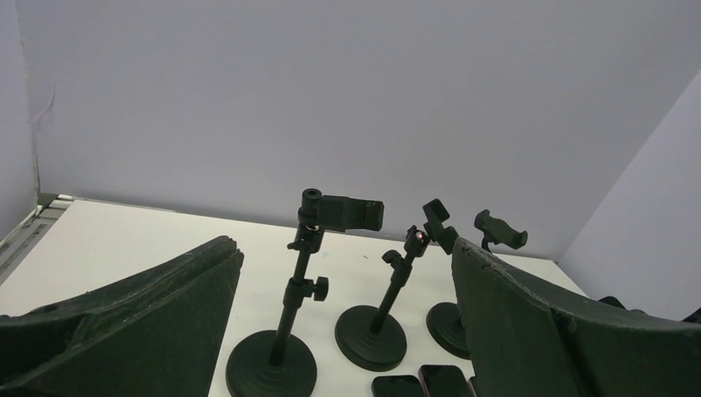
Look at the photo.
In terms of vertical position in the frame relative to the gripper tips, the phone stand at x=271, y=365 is further down.
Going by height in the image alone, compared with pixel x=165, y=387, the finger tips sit higher.
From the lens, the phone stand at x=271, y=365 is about 43.8 cm away.
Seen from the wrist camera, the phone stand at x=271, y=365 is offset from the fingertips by 9.9 cm left.
